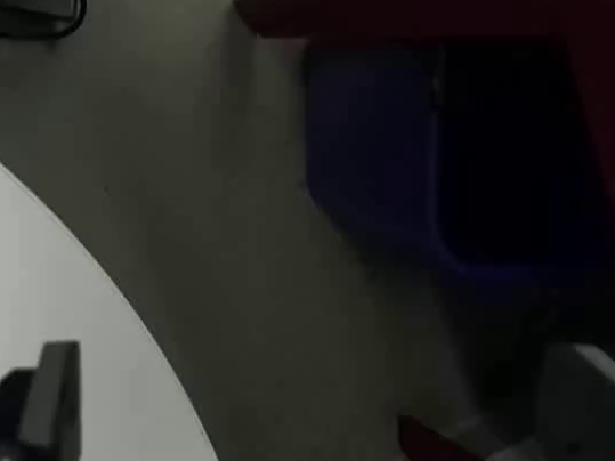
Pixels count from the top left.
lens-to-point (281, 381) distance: 1.3 m.
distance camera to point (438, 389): 1.4 m.
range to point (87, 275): 0.4 m.
